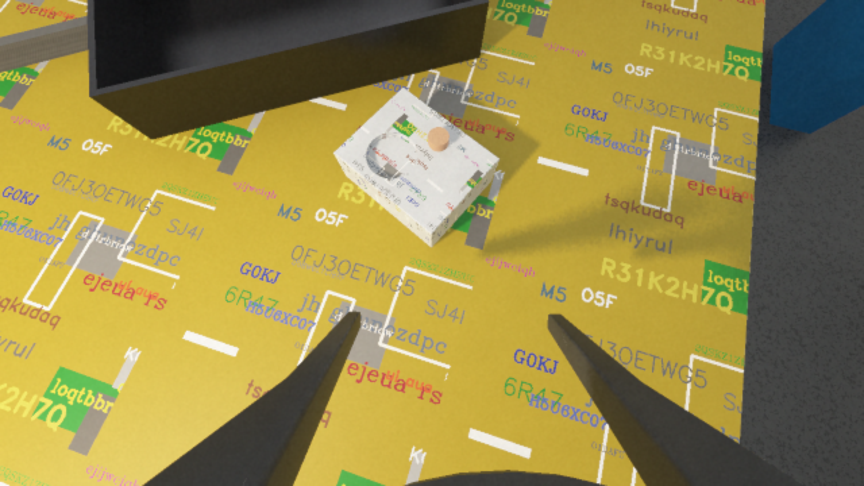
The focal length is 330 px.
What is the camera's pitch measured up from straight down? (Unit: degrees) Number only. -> 15
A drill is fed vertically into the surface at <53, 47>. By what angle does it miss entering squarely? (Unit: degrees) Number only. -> 90
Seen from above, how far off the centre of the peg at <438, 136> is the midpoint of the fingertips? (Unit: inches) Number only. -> 4.7
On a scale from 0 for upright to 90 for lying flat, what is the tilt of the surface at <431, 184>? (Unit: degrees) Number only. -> 90
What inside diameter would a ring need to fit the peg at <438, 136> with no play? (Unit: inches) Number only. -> 0.6
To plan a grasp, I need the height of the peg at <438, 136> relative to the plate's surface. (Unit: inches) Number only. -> 0.3
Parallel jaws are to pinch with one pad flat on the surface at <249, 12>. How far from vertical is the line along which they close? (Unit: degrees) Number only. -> 0
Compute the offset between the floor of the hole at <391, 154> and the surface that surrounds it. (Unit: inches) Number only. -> 0.2
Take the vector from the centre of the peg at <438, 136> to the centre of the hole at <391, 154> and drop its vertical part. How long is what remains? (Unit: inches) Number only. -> 1.3
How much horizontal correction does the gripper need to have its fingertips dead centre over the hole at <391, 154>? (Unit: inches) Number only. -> 4.6
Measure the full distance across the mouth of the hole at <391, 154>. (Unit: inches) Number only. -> 1.4
